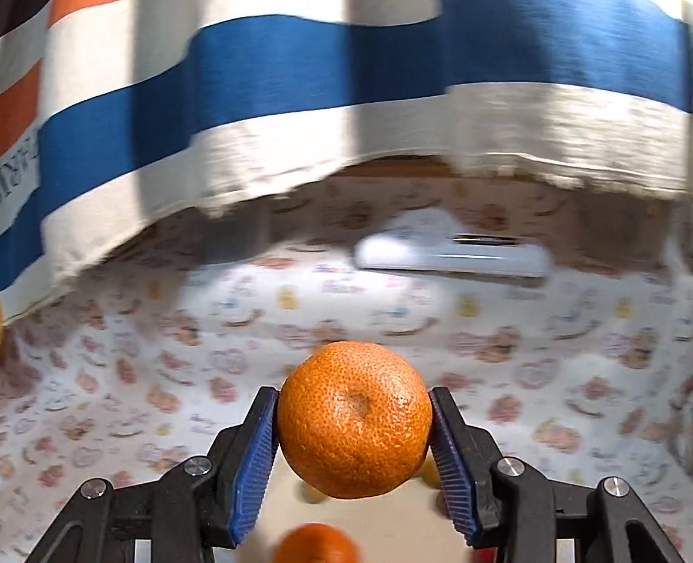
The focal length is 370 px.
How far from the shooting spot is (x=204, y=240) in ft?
1.009

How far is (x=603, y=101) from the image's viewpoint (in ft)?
0.456

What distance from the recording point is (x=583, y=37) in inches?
5.03

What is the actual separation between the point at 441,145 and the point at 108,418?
1.362 feet

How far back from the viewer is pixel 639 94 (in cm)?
13.1

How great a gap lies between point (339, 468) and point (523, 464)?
48mm

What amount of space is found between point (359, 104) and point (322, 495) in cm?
28.4

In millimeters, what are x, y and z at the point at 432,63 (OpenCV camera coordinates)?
(63, -165, 238)

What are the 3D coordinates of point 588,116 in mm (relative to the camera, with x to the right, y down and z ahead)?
(122, -86, 146)

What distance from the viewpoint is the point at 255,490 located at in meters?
0.078

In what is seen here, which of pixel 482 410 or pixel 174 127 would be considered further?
pixel 482 410

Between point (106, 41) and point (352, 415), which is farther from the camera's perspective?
point (106, 41)

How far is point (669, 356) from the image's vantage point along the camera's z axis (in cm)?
22.6

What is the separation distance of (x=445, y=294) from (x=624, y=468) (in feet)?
0.836

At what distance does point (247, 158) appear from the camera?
0.636 ft

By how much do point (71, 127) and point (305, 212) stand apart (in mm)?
245

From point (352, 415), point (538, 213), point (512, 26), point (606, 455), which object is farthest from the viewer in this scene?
point (538, 213)

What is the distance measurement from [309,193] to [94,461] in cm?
35.1

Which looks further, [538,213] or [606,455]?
[538,213]

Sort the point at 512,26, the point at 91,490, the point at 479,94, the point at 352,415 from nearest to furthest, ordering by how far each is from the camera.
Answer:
the point at 91,490, the point at 352,415, the point at 512,26, the point at 479,94

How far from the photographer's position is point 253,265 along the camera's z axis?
29.6 centimetres

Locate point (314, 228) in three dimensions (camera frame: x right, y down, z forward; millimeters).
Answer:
(-32, -53, 364)

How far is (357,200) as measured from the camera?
1.218 feet
